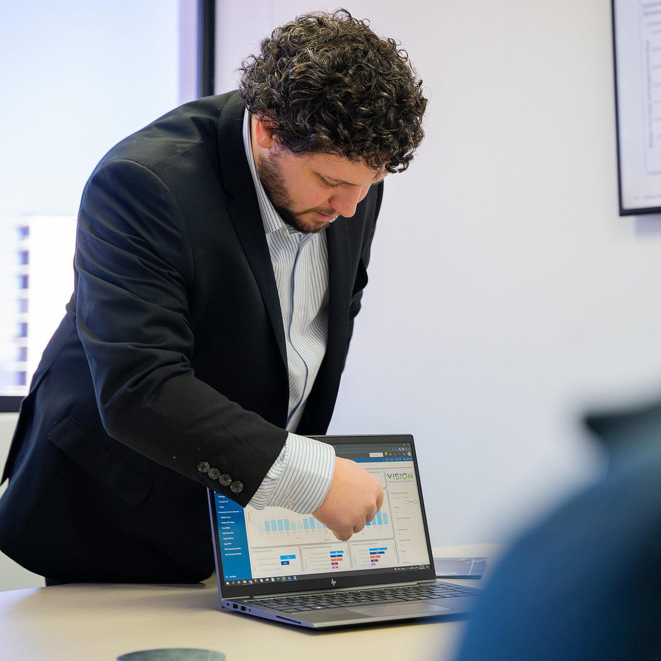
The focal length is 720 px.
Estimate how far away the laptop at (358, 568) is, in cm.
103.8
